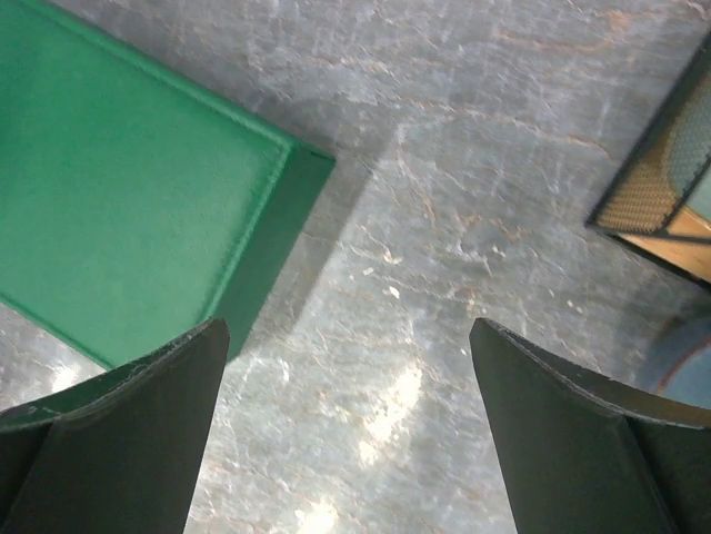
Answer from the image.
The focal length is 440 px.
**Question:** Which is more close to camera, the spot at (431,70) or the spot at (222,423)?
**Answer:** spot at (431,70)

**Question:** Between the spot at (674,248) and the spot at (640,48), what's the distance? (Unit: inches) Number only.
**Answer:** 4.8

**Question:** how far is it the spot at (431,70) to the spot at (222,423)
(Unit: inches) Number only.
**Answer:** 12.2

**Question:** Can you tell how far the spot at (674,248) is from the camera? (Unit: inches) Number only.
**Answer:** 10.1

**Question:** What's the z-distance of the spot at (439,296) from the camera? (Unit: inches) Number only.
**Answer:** 12.0

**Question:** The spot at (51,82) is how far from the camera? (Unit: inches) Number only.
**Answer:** 9.3

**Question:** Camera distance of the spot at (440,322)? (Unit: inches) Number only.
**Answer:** 12.1

